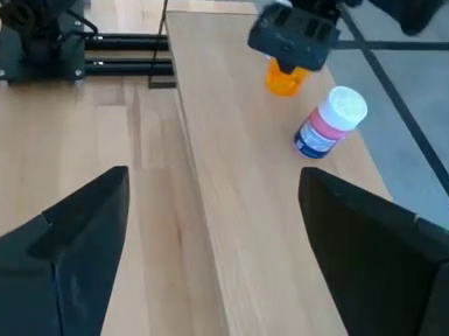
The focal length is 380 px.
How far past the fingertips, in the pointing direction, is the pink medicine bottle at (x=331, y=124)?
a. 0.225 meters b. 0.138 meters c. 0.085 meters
a.
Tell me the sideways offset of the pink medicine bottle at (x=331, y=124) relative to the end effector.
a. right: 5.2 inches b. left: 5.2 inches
a.
